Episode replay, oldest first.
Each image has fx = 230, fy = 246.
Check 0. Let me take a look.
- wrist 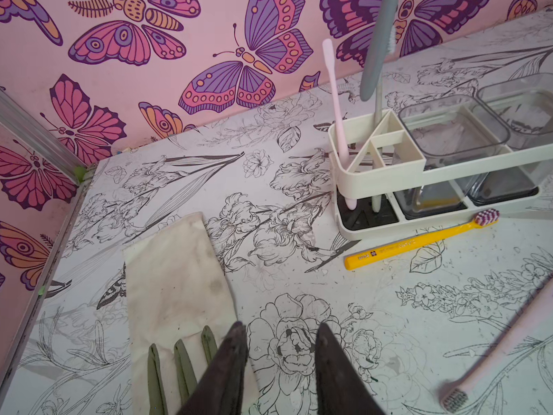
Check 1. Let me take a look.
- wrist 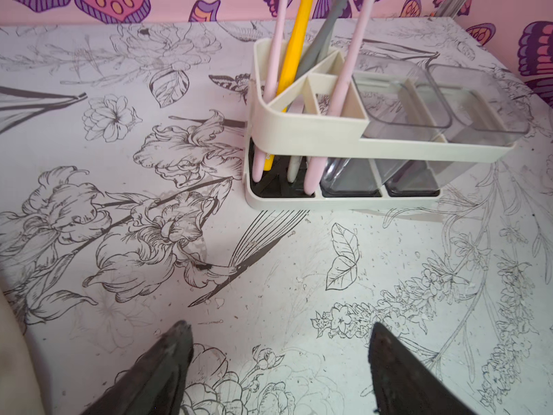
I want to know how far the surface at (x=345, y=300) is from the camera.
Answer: 21.1 centimetres
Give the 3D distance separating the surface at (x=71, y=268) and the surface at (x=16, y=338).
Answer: 4.7 centimetres
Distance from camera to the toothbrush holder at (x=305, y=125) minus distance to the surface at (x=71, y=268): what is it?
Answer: -4.0 centimetres
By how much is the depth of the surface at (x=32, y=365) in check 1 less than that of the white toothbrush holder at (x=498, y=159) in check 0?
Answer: 5.1 centimetres
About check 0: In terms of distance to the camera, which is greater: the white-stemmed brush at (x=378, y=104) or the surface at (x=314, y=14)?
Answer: the surface at (x=314, y=14)
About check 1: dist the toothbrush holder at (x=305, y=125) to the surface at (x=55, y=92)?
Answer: 28.6 centimetres
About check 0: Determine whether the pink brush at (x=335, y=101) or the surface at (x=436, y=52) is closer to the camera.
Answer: the pink brush at (x=335, y=101)
